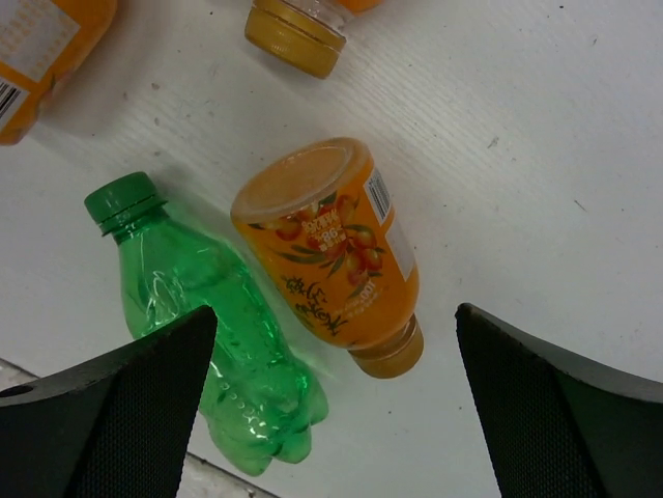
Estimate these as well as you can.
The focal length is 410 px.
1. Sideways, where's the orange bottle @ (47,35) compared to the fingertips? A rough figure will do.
Roughly 10cm to the left for the orange bottle @ (47,35).
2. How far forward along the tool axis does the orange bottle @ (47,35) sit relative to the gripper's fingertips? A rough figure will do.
6cm.
